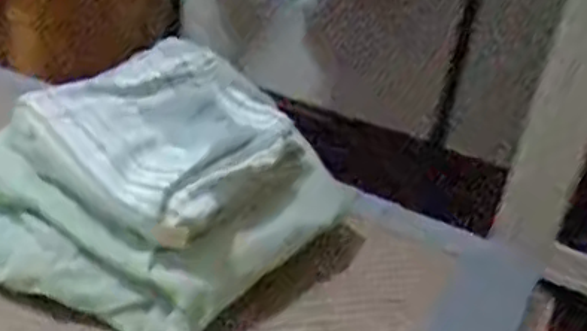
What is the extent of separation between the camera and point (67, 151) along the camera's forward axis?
1.778ft

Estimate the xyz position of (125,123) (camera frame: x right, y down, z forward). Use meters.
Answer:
(-0.115, -0.029, 0.567)

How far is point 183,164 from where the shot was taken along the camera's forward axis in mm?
532

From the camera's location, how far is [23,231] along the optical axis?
0.538m

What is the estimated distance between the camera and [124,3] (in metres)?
1.834

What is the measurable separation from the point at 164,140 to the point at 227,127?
0.058 metres

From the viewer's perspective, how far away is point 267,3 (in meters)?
1.475

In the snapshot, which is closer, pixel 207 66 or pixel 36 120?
pixel 36 120

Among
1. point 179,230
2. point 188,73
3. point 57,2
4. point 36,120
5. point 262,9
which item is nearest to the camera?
point 179,230

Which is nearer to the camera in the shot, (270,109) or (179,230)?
(179,230)

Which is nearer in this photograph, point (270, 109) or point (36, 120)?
point (36, 120)

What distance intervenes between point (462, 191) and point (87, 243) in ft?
1.158

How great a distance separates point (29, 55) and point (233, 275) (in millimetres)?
1584

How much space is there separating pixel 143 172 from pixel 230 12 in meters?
1.124

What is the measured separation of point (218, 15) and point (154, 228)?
1192mm

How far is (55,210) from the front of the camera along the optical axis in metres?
0.535

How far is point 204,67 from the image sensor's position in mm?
638

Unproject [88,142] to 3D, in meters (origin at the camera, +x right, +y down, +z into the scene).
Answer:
(-0.136, -0.015, 0.545)

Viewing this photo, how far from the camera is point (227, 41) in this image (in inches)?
65.08

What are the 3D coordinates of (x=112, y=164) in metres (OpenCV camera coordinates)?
(-0.117, -0.001, 0.531)

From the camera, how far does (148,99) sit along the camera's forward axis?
597mm

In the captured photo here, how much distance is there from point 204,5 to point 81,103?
3.815ft

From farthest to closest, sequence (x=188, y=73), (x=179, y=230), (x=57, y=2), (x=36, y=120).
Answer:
(x=57, y=2), (x=188, y=73), (x=36, y=120), (x=179, y=230)
